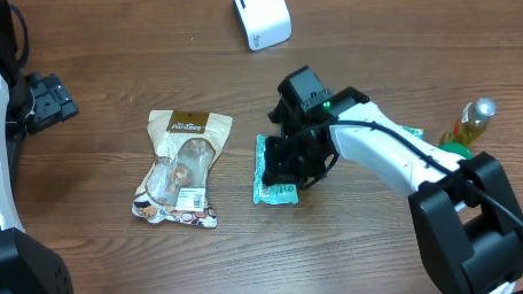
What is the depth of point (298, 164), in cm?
78.8
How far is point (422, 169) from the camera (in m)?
0.520
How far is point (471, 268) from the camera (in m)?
0.494
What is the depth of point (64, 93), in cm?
72.0
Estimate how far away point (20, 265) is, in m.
0.428
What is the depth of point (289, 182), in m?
0.818
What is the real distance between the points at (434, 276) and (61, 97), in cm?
52.9
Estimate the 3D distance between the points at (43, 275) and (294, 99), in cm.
41.8
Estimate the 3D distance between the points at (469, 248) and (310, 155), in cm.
31.5
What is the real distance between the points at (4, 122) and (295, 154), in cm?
40.2
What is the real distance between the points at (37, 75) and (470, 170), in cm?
55.3
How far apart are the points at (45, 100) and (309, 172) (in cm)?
39.4
